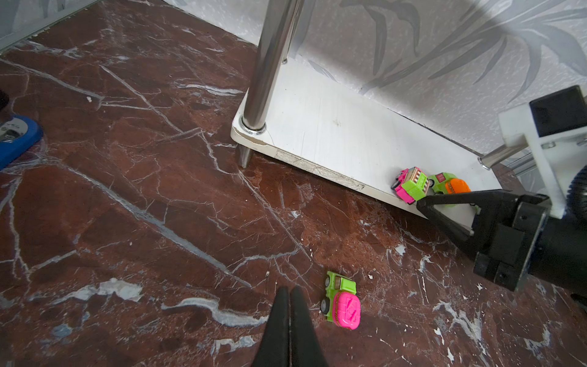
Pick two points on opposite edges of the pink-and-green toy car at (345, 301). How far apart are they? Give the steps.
Physical size: about 3.6 cm
Opposite edges: (325, 297), (360, 304)
Size in pixels = sqrt((360 - 325)^2 + (304 - 297)^2) = 36 px
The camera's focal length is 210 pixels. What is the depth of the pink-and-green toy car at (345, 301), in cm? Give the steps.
Depth = focal length * physical size / size in pixels = 210 * 3.6 / 36 = 21.0 cm
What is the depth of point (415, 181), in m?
0.25
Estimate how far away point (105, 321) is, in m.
0.16
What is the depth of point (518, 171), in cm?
68.4
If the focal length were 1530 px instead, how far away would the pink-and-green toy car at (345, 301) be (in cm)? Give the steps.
Depth = focal length * physical size / size in pixels = 1530 * 3.6 / 36 = 153.0 cm
